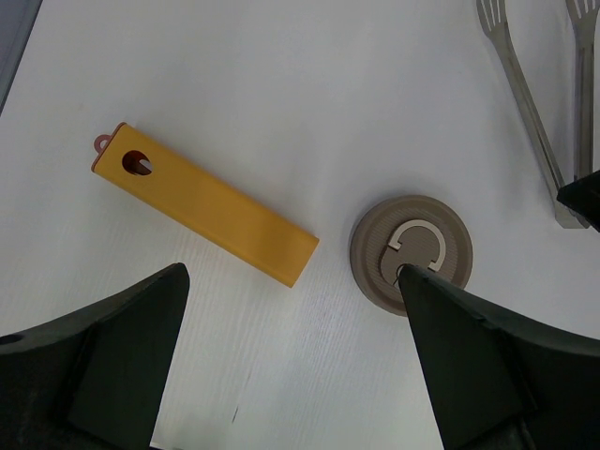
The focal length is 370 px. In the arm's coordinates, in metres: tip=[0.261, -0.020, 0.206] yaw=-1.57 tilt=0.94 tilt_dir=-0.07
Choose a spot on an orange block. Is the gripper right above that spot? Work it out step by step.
Orange block: pixel (172, 185)
Where the gripper would land: (277, 263)
Error right in the image ≈ -0.091 m
Error up in the image ≈ 0.065 m
Image right, in the arm's axes = (cos(yaw), sin(yaw)) = (cos(-1.57), sin(-1.57)) = (0.001, -1.000)
Image up, in the arm's axes = (-sin(yaw), cos(yaw)) = (1.000, 0.001)
Move = error right * image right + error up * image up = -0.091 * (0.001, -1.000) + 0.065 * (1.000, 0.001) = (0.065, 0.091) m
Goal = tip + move = (0.261, -0.020) + (0.065, 0.091) = (0.326, 0.071) m
Distance to move = sqrt(0.065^2 + 0.091^2) = 0.112 m
Lined up (within 0.02 m)? 0.112 >= 0.02, so no
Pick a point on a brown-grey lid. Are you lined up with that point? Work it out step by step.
Brown-grey lid: pixel (427, 232)
Where the gripper would land: (277, 263)
Error right in the image ≈ 0.141 m
Error up in the image ≈ 0.031 m
Image right, in the arm's axes = (cos(yaw), sin(yaw)) = (cos(-1.57), sin(-1.57)) = (0.001, -1.000)
Image up, in the arm's axes = (-sin(yaw), cos(yaw)) = (1.000, 0.001)
Move = error right * image right + error up * image up = 0.141 * (0.001, -1.000) + 0.031 * (1.000, 0.001) = (0.031, -0.141) m
Goal = tip + move = (0.261, -0.020) + (0.031, -0.141) = (0.292, -0.161) m
Distance to move = sqrt(0.031^2 + (-0.141)^2) = 0.144 m
Lined up (within 0.02 m)? 0.144 >= 0.02, so no
